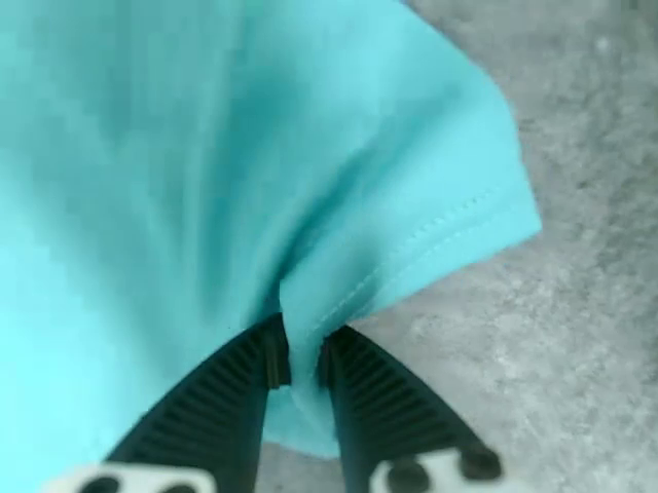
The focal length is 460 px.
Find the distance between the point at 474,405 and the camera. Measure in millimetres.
I'd say 155 millimetres.
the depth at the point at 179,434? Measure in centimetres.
8.5 centimetres or so.
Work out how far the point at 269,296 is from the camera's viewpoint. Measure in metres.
The depth is 0.134 metres.
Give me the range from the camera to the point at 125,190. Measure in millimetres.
Maybe 129 millimetres.
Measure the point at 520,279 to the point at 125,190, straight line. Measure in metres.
The distance is about 0.117 metres.
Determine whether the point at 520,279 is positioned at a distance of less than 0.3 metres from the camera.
Yes.
